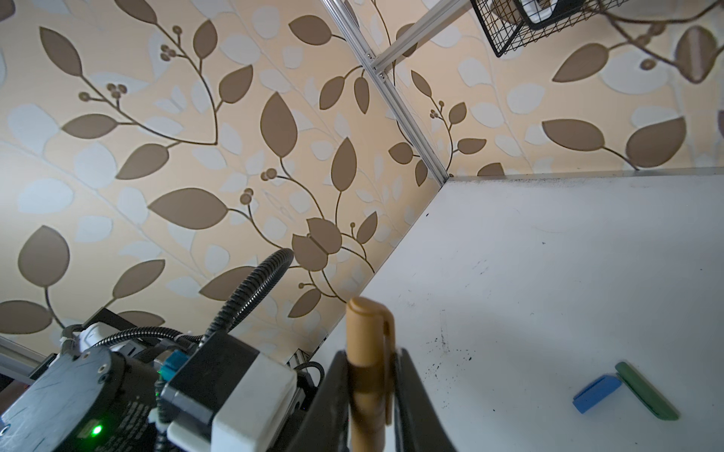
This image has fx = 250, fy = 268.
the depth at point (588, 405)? ~30.6 cm
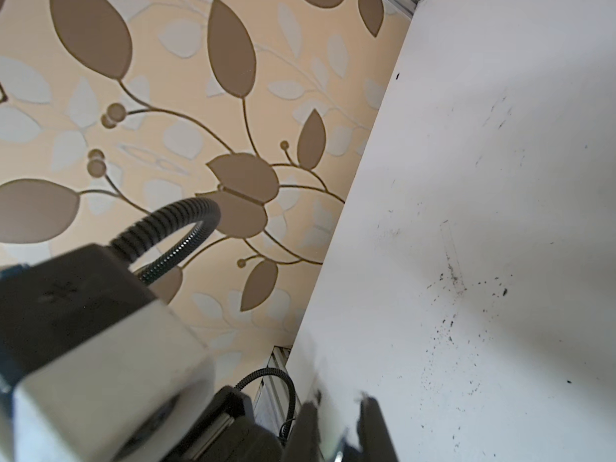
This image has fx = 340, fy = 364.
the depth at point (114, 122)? ~58.1 cm
